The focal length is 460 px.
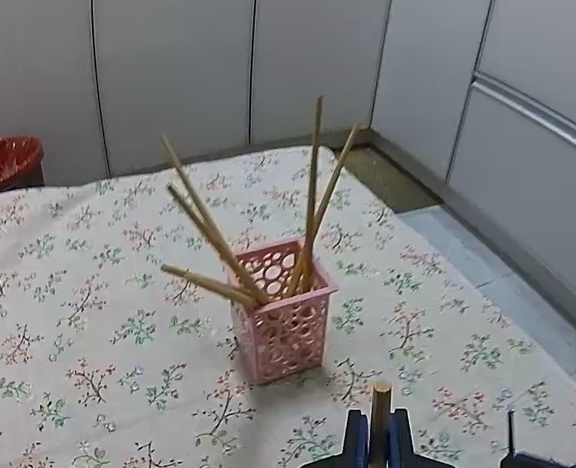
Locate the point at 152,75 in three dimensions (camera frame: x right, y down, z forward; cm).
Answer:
(-34.3, -39.6, 106.4)

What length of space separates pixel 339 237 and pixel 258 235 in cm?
10.1

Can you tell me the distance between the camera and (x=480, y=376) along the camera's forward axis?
39.9 cm

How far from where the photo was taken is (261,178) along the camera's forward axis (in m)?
0.68

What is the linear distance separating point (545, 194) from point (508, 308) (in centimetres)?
26.6

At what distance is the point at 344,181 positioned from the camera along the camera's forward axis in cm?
68.4

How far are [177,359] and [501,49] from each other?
899mm

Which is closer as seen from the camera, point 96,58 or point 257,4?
point 96,58

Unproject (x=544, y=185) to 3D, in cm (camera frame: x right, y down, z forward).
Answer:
(52.8, -12.0, 86.2)

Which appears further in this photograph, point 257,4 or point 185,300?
point 257,4

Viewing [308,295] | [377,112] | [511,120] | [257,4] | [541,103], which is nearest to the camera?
[308,295]

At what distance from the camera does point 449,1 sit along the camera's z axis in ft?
3.24

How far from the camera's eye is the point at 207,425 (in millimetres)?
365

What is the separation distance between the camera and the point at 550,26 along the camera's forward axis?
74.6 centimetres

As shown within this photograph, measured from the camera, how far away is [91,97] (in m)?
1.02

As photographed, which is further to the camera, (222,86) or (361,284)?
(222,86)

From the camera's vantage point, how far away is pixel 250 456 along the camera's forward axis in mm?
341

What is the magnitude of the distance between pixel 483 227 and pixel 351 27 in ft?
2.16

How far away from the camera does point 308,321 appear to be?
37.3cm

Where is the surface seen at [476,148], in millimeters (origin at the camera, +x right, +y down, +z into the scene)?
(440, -217, 1032)

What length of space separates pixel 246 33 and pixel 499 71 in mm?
615

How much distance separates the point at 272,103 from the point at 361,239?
0.79 m

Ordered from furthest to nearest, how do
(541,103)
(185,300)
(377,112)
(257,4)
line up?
(377,112)
(257,4)
(541,103)
(185,300)
